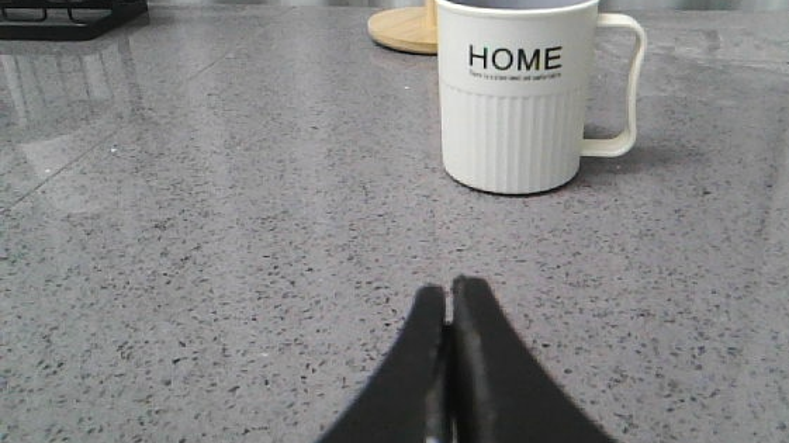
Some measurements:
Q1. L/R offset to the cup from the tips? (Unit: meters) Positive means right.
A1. 0.032

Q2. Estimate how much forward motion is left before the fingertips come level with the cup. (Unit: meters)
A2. 0.210

